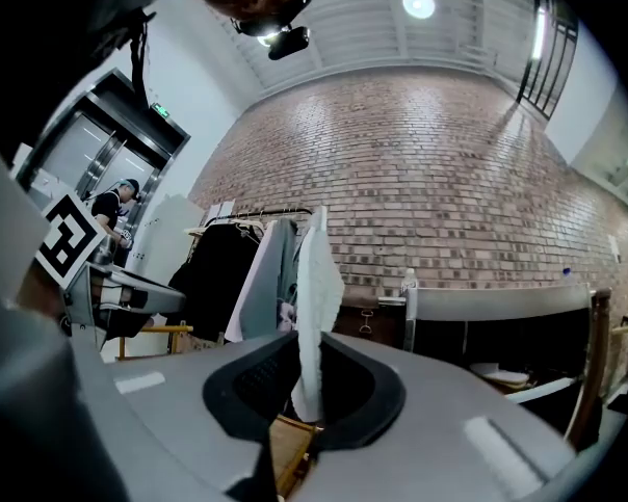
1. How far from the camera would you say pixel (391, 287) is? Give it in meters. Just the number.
0.788
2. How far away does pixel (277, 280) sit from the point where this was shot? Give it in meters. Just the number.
0.533
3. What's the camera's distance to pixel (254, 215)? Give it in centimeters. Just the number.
100.3
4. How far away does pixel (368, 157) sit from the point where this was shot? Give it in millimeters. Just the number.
1155
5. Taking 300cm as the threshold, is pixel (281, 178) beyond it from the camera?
Nope.
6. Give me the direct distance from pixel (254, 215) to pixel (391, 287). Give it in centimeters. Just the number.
95.1
